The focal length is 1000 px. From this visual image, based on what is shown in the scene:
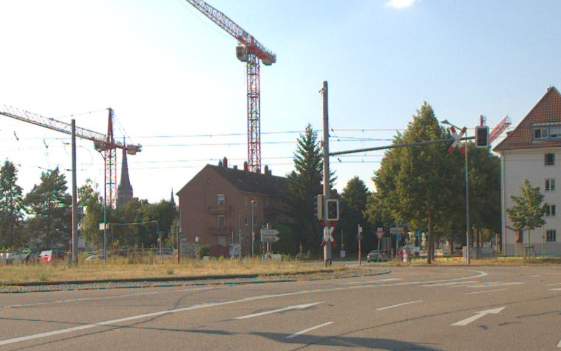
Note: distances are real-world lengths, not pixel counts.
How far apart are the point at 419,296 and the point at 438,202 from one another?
5234cm

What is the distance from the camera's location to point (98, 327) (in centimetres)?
1798

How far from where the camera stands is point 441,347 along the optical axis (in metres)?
14.7

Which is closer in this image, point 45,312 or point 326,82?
point 45,312

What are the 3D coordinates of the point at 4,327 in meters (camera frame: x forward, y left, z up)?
(17.82, 5.01, -2.62)

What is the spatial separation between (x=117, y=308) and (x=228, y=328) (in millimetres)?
5388

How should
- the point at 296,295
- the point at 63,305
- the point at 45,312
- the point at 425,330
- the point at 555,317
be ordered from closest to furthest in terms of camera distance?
the point at 425,330 < the point at 555,317 < the point at 45,312 < the point at 63,305 < the point at 296,295

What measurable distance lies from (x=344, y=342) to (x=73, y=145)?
48.0 meters

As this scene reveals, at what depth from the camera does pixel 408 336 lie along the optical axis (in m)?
16.2

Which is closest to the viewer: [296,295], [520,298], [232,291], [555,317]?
[555,317]

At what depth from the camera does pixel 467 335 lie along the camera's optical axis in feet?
53.4

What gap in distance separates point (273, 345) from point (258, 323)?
3.76 metres

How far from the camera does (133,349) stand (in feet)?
47.1

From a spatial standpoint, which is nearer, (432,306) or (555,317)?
(555,317)

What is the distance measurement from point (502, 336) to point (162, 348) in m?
5.60

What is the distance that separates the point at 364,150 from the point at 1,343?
3486cm

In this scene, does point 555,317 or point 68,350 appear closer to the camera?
point 68,350

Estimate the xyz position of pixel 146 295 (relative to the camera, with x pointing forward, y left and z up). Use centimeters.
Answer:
(2661, 361, -307)

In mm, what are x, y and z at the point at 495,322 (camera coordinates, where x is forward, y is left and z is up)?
(18575, -3983, -2587)

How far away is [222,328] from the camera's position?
1788 cm

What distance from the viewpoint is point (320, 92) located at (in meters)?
49.3

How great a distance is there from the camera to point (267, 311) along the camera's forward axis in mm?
21470

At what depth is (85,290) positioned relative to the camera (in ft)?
96.7
